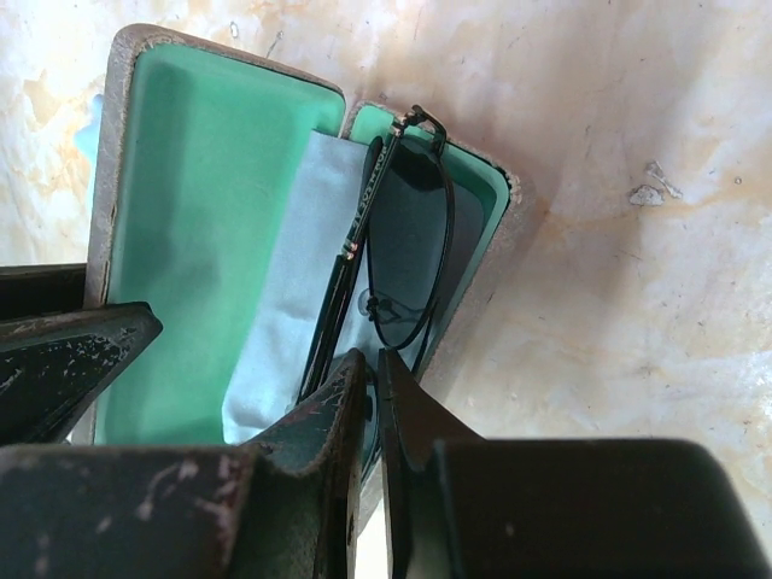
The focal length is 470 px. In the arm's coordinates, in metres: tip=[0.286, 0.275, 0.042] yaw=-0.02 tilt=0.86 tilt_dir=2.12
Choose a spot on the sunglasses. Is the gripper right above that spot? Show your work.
Sunglasses: at (404, 241)
Spot straight below the gripper: (418, 335)
Gap right in the image ≈ 0.008 m (measured in the arm's xy plane; from this camera angle, the point appears left of the landing spot)
Gap up in the image ≈ 0.036 m
Image right, in the arm's axes = (cos(yaw), sin(yaw)) = (cos(-0.02), sin(-0.02)) = (1.000, -0.020)
Image up, in the arm's axes = (-sin(yaw), cos(yaw)) = (0.020, 1.000)
Move = gap right · image right + gap up · image up = 0.008 · (1.000, -0.020) + 0.036 · (0.020, 1.000) = (0.009, 0.036) m
Goal = tip + move = (0.286, 0.275) + (0.009, 0.036) = (0.295, 0.311) m
Length of the move = √(0.009² + 0.036²) = 0.037 m
Lined up (within 0.02 m)? 0.037 ≥ 0.02, so no
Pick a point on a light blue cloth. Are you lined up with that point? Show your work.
Light blue cloth: at (296, 270)
Spot straight below the gripper: (418, 335)
Gap right in the image ≈ -0.034 m
Gap up in the image ≈ 0.024 m
Image right, in the arm's axes = (cos(yaw), sin(yaw)) = (cos(-0.02), sin(-0.02)) = (1.000, -0.020)
Image up, in the arm's axes = (-sin(yaw), cos(yaw)) = (0.020, 1.000)
Move = gap right · image right + gap up · image up = -0.034 · (1.000, -0.020) + 0.024 · (0.020, 1.000) = (-0.034, 0.025) m
Goal = tip + move = (0.286, 0.275) + (-0.034, 0.025) = (0.252, 0.300) m
Length of the move = √((-0.034)² + 0.025²) = 0.042 m
Lined up (within 0.02 m)? 0.042 ≥ 0.02, so no
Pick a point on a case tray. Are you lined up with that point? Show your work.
Case tray: at (512, 191)
Spot straight below the gripper: (418, 335)
Gap right in the image ≈ 0.041 m
Gap up in the image ≈ 0.051 m
Image right, in the arm's axes = (cos(yaw), sin(yaw)) = (cos(-0.02), sin(-0.02)) = (1.000, -0.020)
Image up, in the arm's axes = (-sin(yaw), cos(yaw)) = (0.020, 1.000)
Move = gap right · image right + gap up · image up = 0.041 · (1.000, -0.020) + 0.051 · (0.020, 1.000) = (0.042, 0.050) m
Goal = tip + move = (0.286, 0.275) + (0.042, 0.050) = (0.328, 0.325) m
Length of the move = √(0.042² + 0.050²) = 0.065 m
Lined up (within 0.02 m)? 0.065 ≥ 0.02, so no
